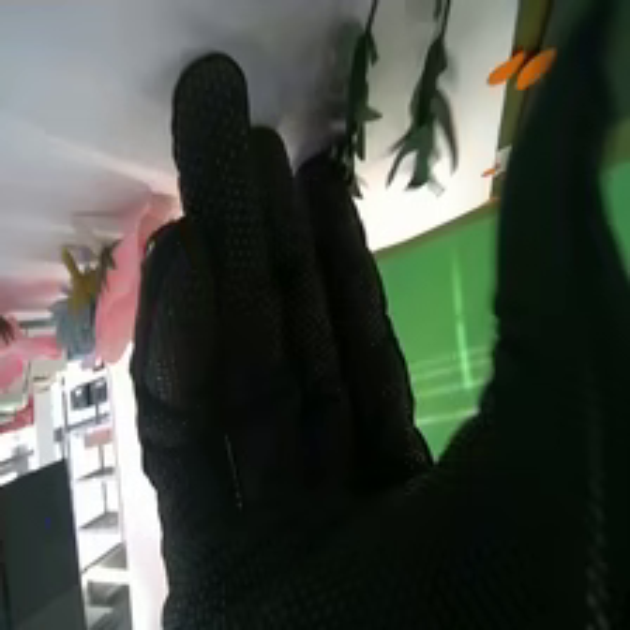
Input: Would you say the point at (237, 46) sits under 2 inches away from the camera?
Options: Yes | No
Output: No
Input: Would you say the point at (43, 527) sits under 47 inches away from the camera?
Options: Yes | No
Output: Yes
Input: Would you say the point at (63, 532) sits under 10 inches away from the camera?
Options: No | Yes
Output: No
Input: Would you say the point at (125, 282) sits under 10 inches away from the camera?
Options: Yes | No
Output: Yes
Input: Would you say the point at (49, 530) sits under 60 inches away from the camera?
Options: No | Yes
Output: Yes
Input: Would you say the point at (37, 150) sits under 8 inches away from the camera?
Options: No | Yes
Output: Yes
